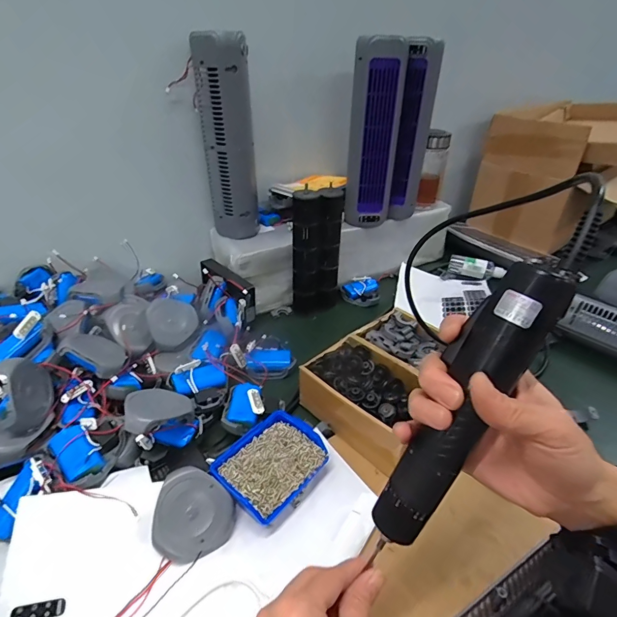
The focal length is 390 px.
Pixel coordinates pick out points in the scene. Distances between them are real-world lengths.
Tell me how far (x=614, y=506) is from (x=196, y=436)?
39.2 cm

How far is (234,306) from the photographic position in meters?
0.64

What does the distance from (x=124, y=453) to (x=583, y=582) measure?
0.42 m

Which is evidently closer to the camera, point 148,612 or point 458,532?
point 148,612

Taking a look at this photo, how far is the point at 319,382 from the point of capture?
484 millimetres

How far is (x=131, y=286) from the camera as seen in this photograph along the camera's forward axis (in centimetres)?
65.6

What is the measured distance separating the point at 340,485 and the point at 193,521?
0.515ft

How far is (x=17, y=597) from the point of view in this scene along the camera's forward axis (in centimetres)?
33.1

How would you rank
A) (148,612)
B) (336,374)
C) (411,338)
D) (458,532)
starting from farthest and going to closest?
(411,338), (336,374), (458,532), (148,612)

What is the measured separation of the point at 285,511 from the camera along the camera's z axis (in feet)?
1.37

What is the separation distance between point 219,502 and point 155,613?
9.9 centimetres

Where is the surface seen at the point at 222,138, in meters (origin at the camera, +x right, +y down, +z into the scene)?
(-0.133, -0.263, 0.608)

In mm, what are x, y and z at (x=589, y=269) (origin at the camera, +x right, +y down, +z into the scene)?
(656, -91, 920)

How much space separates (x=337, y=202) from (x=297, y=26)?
38.6 centimetres

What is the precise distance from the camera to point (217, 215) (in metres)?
0.69

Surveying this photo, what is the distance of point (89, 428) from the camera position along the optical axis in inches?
17.19

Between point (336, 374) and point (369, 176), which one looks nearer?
point (336, 374)

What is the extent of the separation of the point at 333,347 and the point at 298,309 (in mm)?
187

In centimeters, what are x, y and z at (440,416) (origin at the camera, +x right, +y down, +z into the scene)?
(7.9, 6.4, 23.5)

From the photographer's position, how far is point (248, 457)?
1.412ft

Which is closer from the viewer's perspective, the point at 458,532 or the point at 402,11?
the point at 458,532

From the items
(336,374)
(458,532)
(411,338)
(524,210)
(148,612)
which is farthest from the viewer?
(524,210)

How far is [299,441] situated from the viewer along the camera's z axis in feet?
1.46
